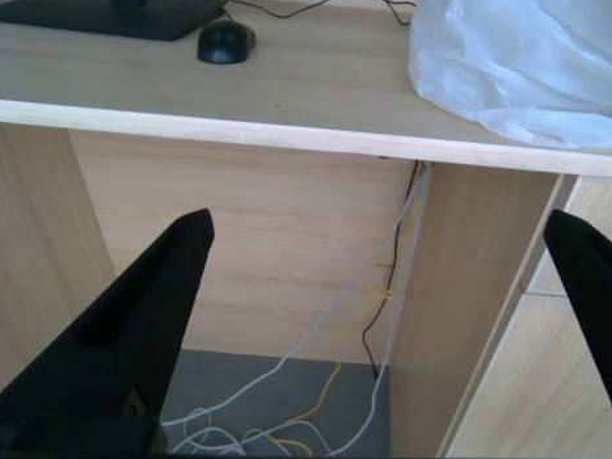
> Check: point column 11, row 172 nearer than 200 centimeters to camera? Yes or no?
yes
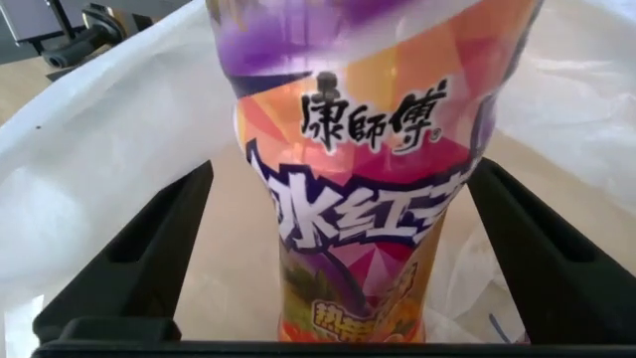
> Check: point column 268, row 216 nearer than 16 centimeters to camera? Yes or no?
no
